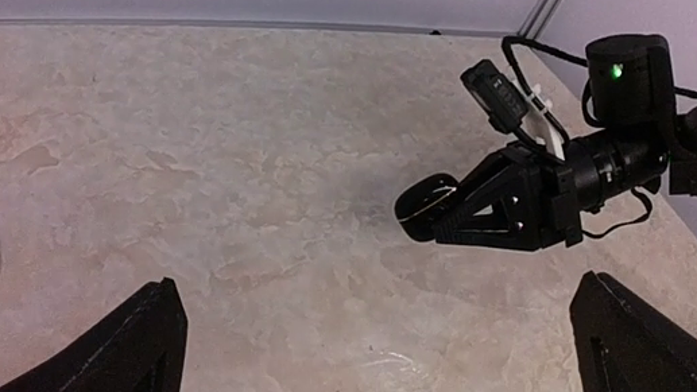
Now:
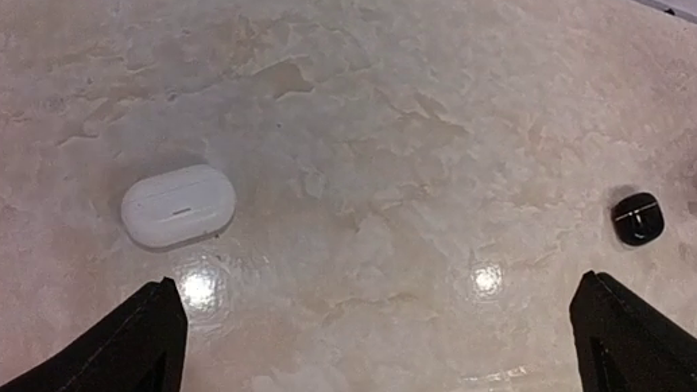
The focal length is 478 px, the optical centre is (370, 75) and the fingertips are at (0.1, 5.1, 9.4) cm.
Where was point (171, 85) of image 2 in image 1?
out of view
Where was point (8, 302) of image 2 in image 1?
out of view
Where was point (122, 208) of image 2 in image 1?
out of view
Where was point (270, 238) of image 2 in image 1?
[31, 282]
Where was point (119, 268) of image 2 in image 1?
out of view
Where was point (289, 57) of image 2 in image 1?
[40, 141]
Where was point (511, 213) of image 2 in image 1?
[249, 234]
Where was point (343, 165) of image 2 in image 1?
[86, 217]
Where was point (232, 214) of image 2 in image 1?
out of view
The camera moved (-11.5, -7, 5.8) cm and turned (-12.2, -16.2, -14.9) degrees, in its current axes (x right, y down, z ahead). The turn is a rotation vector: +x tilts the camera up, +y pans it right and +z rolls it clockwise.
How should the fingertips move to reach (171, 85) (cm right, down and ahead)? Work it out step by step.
Same point in image 1: out of view, so can't triangulate
Depth by eye ≈ 29.9 cm
Right of the camera ≈ -13.2 cm
Down from the camera ≈ 0.7 cm
From the fingertips = (right, down, depth) − fingertips = (-13.2, 0.7, 29.9) − (0.1, 5.1, 9.4) = (-13.3, -4.4, 20.5) cm
Between the fingers? no
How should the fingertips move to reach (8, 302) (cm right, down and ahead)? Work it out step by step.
Same point in image 1: out of view, so can't triangulate
Depth by eye ≈ 18.9 cm
Right of the camera ≈ -20.1 cm
Down from the camera ≈ 12.6 cm
From the fingertips = (right, down, depth) − fingertips = (-20.1, 12.6, 18.9) − (0.1, 5.1, 9.4) = (-20.2, 7.5, 9.5) cm
Between the fingers? no
